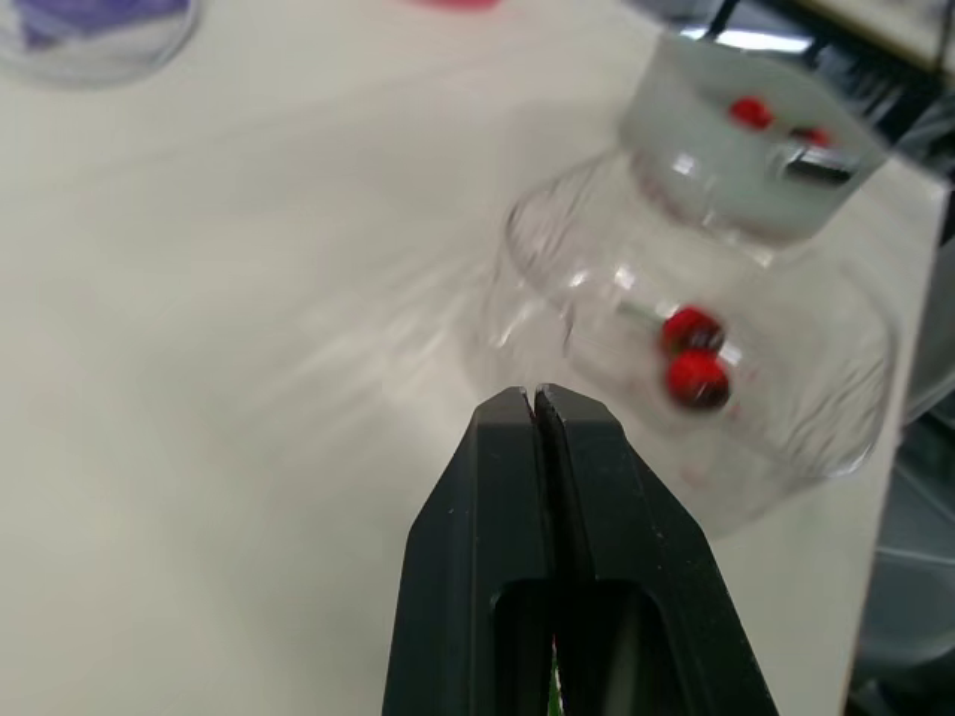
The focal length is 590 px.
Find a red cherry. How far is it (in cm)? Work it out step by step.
Position in the image: (697, 384)
Edges: (666, 381), (728, 381)
Size in pixels = 728 - 666 = 62 px
Actual size ≈ 3.0 cm
Distance from the camera = focal length × actual size / size in pixels = 590 × 3.0 / 62 = 28.5 cm
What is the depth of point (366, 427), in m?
0.24
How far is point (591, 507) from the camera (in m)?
0.06
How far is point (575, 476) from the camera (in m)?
0.07
